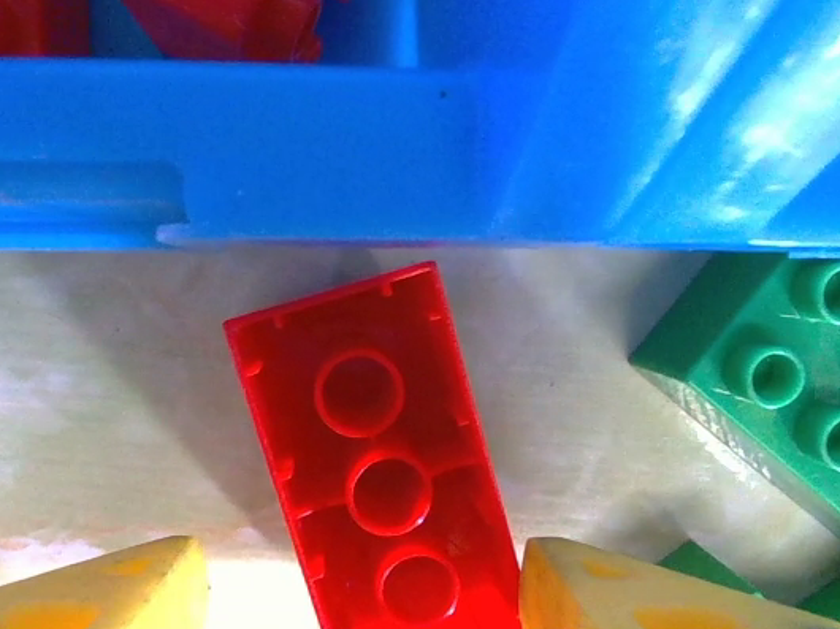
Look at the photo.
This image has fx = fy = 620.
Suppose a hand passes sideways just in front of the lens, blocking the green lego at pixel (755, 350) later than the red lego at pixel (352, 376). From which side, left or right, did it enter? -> left
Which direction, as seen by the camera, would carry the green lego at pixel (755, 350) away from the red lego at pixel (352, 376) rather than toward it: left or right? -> right
